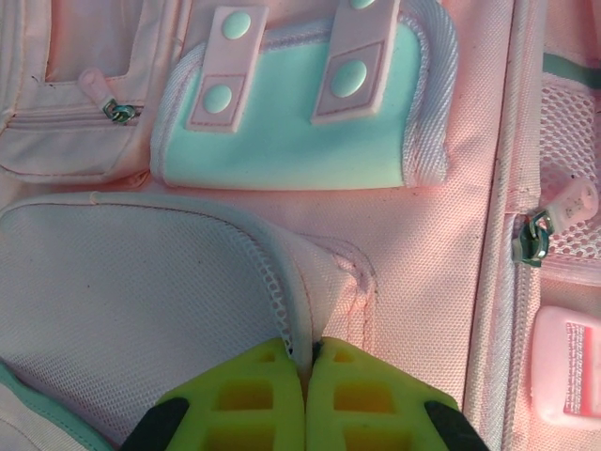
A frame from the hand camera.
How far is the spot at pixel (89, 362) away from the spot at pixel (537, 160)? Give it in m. about 0.153 m
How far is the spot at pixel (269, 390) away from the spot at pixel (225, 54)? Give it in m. about 0.118 m
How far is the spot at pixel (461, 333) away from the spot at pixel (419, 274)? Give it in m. about 0.021 m
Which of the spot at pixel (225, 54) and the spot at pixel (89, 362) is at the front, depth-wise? the spot at pixel (89, 362)
